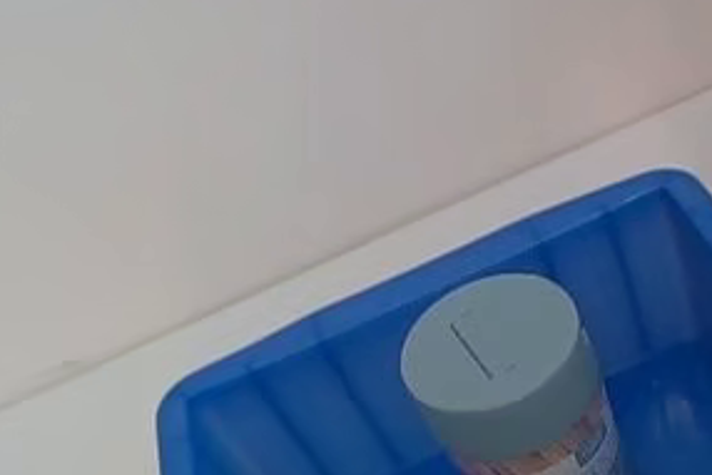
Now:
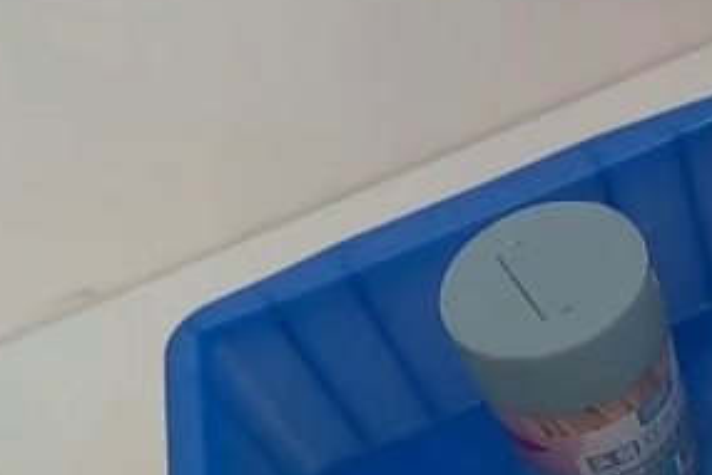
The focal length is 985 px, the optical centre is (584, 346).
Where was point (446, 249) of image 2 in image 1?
[405, 318]
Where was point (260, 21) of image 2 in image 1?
[230, 112]
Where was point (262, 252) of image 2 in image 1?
[234, 320]
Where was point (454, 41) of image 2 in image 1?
[408, 124]
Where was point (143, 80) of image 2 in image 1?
[123, 168]
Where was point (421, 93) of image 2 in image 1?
[379, 171]
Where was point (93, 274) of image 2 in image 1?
[75, 346]
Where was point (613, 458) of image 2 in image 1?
out of view
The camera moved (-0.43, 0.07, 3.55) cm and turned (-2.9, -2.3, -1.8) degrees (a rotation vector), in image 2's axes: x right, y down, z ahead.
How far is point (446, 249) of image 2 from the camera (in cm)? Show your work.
Same point in image 1: (405, 318)
Lens distortion: small
With the camera's turn undone = (405, 318) rotated by (2.9, 2.3, 1.8) degrees = (447, 263)
Shift in y = 263 - 249 = 14 px
Pixels from centre = 263 - 346 = -83 px
Depth = (focal length · move down - pixels from centre · move ahead) / shift = (985 · 0.07 - (-83) · 3.55) / 14 = (68.95 - (-294.65)) / 14 = 363.6 / 14 = 26.0 cm
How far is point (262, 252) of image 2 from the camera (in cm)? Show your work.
Same point in image 1: (234, 320)
Lens distortion: small
With the camera's turn undone = (234, 320) rotated by (2.9, 2.3, 1.8) degrees = (279, 260)
Shift in x = 279 - 262 = 17 px
Pixels from centre = 279 - 584 = -305 px
Depth = (focal length · move right - pixels from centre · move ahead) / shift = (985 · (-0.43) - (-305) · 3.55) / 17 = (-423.55 - (-1082.75)) / 17 = 659.2 / 17 = 38.8 cm
